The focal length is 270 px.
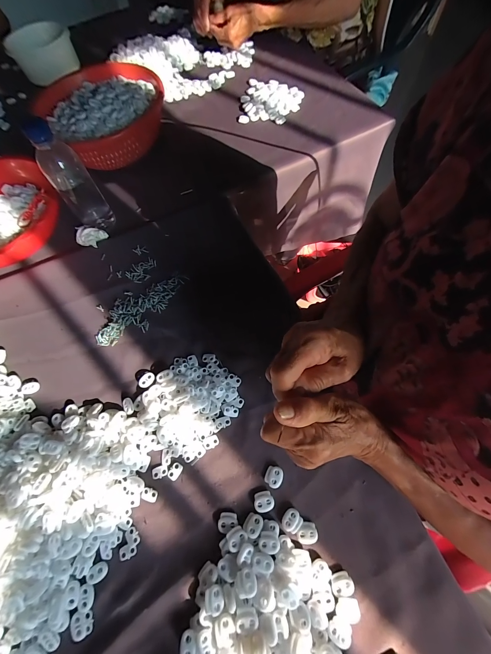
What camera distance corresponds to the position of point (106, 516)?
0.301 meters

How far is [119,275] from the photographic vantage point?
1.465ft

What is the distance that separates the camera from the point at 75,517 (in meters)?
0.295

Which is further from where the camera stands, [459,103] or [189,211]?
[189,211]

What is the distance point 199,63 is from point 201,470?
0.949 m

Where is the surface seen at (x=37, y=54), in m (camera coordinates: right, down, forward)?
(-0.513, -0.673, 0.670)

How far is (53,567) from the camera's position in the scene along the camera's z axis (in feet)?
0.922

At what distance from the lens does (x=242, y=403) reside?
35.3cm

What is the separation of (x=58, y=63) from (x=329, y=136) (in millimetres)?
712

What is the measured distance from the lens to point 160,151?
507 mm

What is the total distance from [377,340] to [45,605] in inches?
16.27

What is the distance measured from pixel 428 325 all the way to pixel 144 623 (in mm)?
386

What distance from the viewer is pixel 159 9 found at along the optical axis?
769mm

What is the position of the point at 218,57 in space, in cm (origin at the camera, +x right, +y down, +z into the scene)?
(-6.8, -68.9, 69.4)

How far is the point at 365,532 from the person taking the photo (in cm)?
29.1

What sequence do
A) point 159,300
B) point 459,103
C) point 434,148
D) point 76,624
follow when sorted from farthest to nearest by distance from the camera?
point 159,300, point 76,624, point 434,148, point 459,103

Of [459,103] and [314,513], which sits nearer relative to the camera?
[459,103]

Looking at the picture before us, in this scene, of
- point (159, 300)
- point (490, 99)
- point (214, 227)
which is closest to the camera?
point (490, 99)

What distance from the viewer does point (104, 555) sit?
0.295 metres

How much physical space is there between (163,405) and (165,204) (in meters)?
0.398

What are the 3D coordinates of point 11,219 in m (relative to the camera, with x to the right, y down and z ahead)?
(-0.426, -0.195, 0.493)

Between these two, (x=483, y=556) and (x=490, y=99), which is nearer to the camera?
(x=490, y=99)

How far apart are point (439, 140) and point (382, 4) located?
0.779 m
